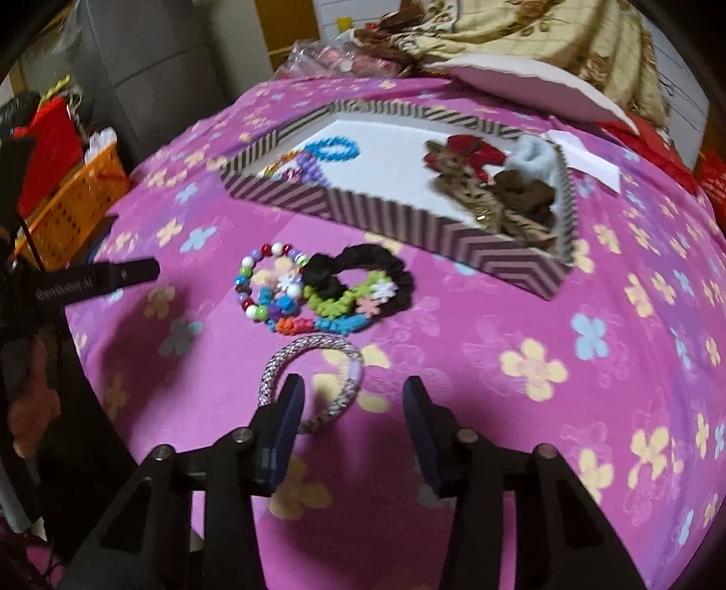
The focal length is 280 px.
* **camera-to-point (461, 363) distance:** 5.8 in.
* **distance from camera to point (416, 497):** 4.4 in.
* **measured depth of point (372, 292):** 6.1 in.
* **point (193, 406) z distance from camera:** 6.0 in.
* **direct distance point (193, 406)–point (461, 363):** 6.6 in.
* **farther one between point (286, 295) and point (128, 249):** Point (128, 249).
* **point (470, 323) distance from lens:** 6.2 in.
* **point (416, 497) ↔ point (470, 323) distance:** 4.1 in.
